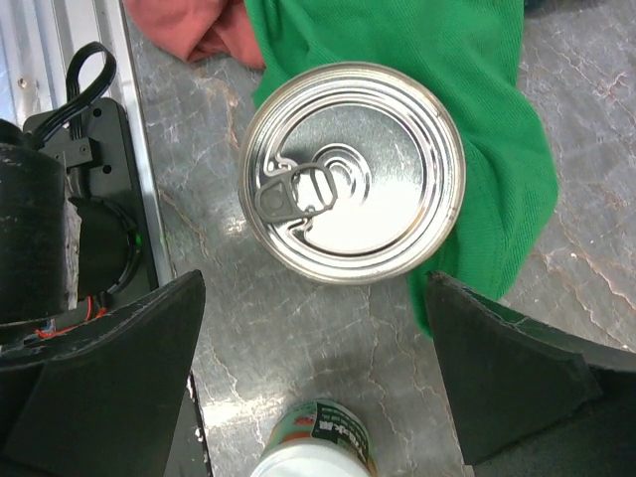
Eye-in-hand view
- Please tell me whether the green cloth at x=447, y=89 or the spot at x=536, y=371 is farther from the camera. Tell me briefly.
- Farther: the green cloth at x=447, y=89
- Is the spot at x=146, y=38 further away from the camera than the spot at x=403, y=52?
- Yep
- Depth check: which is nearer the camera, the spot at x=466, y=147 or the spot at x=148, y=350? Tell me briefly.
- It looks like the spot at x=148, y=350 is nearer.
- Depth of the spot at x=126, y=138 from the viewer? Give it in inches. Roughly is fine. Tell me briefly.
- Approximately 10 inches.
